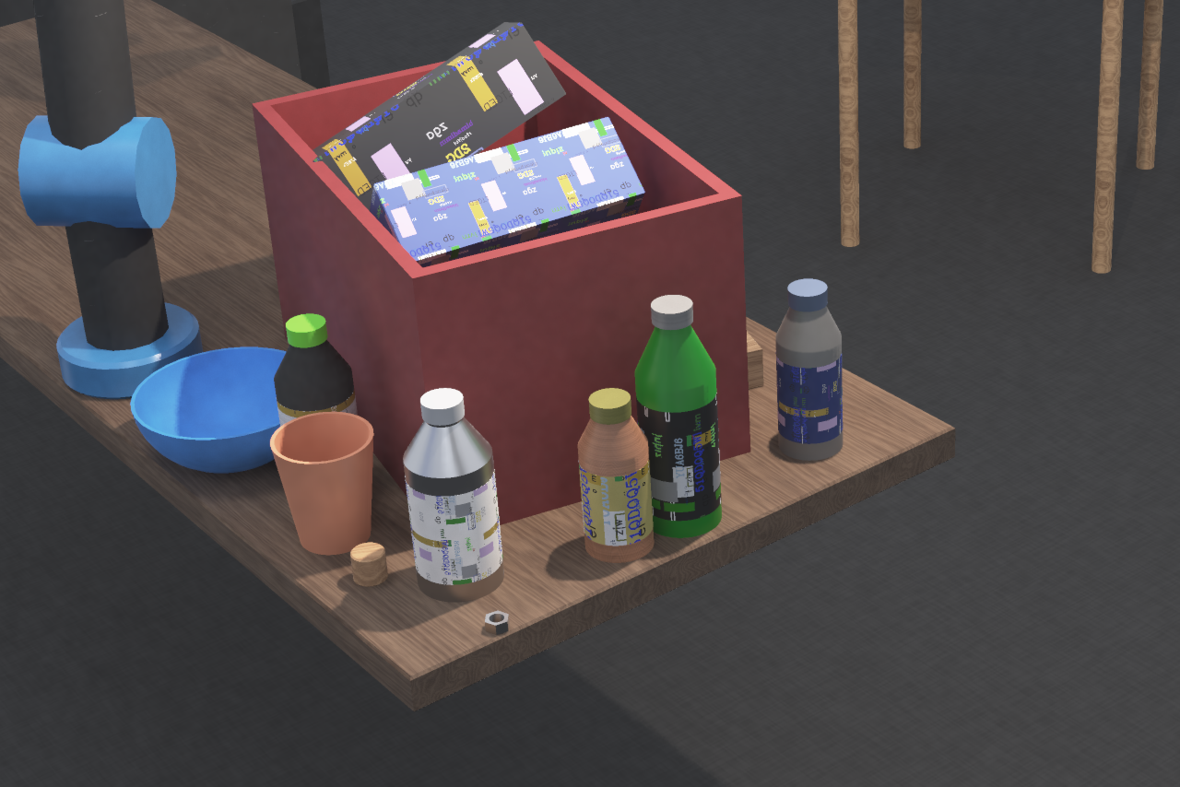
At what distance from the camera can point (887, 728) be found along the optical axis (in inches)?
101.20

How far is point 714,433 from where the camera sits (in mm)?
1735

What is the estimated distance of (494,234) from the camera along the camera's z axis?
1.779 meters

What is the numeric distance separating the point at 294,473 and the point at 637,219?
310 millimetres

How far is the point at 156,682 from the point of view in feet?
8.961

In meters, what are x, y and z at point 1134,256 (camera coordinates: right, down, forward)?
(0.805, -0.203, 3.519)

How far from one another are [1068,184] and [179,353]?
2087 millimetres

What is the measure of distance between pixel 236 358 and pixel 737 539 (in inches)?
18.12

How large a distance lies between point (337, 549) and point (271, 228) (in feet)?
1.224

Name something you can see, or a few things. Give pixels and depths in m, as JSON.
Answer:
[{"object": "cup", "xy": [327, 478], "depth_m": 1.726}]

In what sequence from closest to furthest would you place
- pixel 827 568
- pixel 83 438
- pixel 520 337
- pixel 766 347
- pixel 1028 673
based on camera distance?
pixel 520 337 → pixel 766 347 → pixel 1028 673 → pixel 827 568 → pixel 83 438

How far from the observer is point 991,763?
2507 millimetres

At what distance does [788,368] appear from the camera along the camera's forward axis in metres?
1.812

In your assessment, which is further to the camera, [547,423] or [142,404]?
[142,404]

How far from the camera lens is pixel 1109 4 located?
3280 millimetres

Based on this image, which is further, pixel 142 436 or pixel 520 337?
pixel 142 436

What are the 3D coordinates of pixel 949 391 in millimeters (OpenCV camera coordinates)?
(485, -3, 3204)

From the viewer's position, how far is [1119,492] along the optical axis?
9.695 ft
